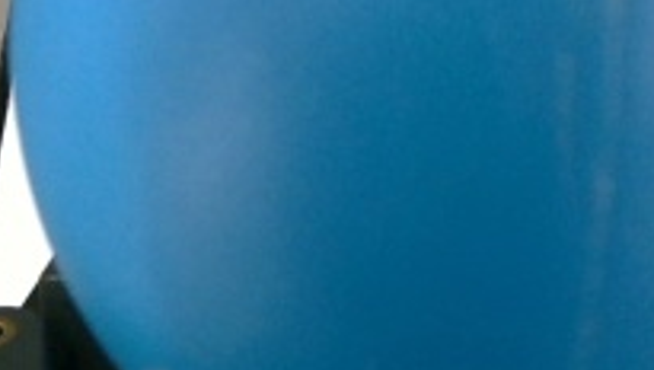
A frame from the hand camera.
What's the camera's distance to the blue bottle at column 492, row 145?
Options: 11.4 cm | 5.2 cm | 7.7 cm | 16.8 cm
5.2 cm
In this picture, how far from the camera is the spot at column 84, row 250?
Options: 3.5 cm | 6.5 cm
6.5 cm
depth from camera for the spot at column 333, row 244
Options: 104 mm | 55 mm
55 mm
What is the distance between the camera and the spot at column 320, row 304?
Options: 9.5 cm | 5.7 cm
5.7 cm
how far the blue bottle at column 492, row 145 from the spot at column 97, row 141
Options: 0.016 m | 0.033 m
0.033 m
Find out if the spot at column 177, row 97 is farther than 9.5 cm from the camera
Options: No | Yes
No
